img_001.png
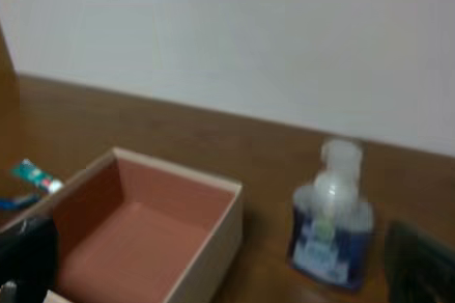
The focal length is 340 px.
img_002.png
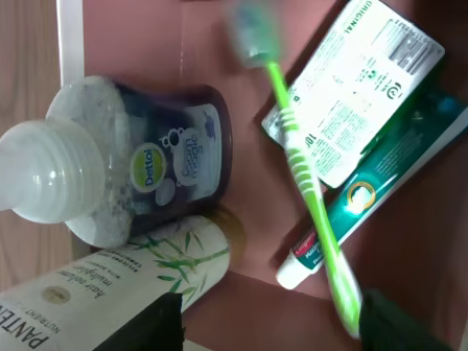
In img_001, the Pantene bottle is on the right.
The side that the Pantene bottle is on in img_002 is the left.
